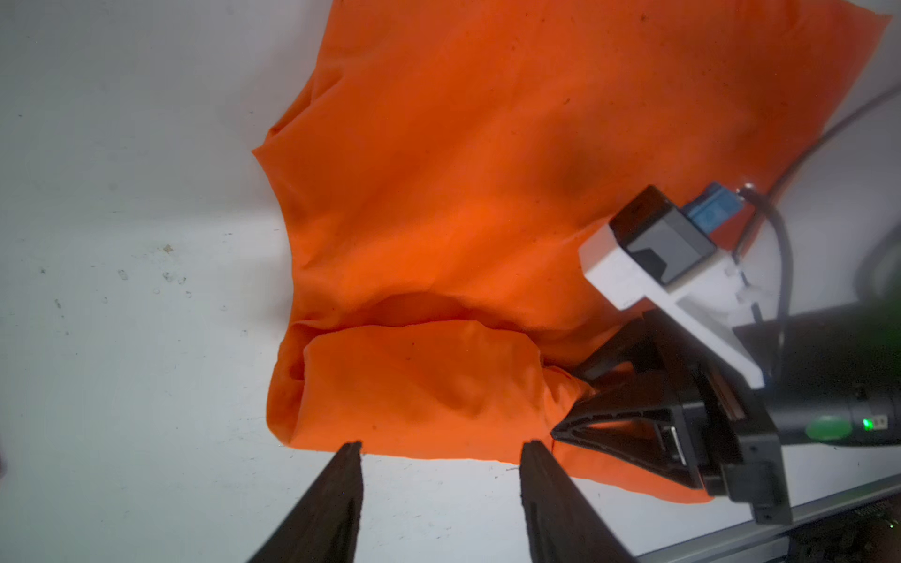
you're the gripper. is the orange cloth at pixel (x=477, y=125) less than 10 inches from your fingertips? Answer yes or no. Yes.
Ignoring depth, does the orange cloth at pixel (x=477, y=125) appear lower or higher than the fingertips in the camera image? Higher.
